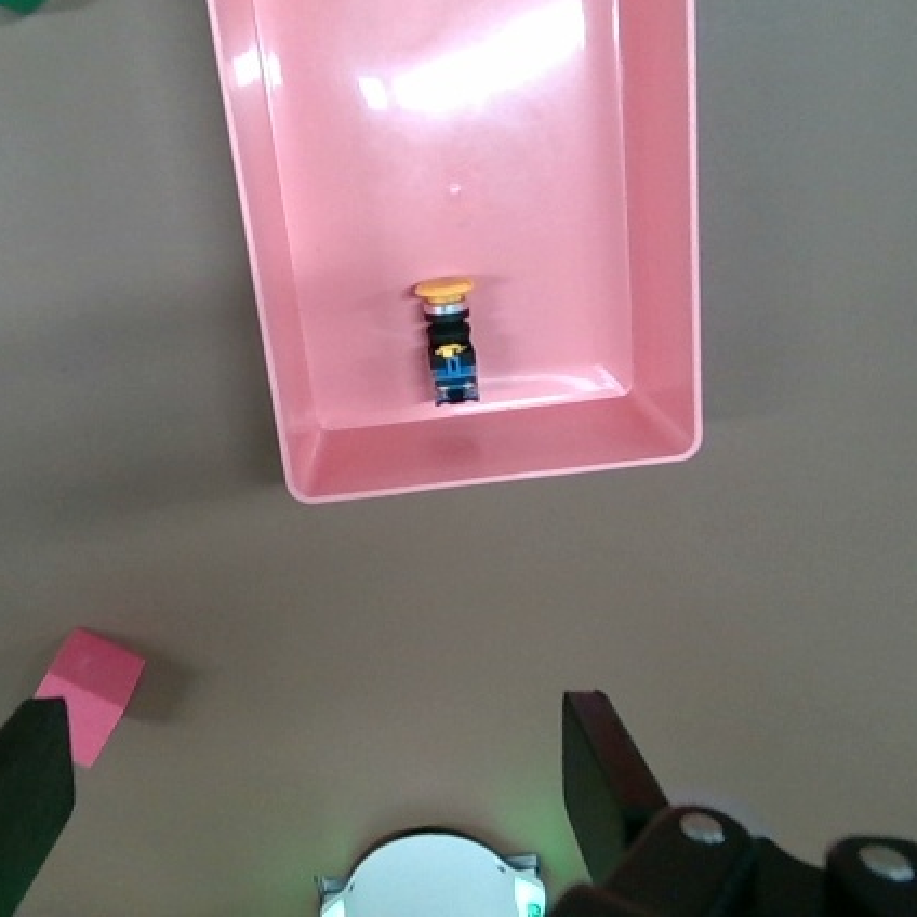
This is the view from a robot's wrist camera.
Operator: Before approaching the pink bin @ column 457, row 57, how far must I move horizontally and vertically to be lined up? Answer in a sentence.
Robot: Slide 0.066 m to the right and 0.228 m up.
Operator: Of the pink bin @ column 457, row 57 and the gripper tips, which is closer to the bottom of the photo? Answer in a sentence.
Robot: The gripper tips are closer to the bottom edge than the pink bin @ column 457, row 57.
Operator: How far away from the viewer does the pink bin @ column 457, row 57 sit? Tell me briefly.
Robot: Depth: 0.509 m.
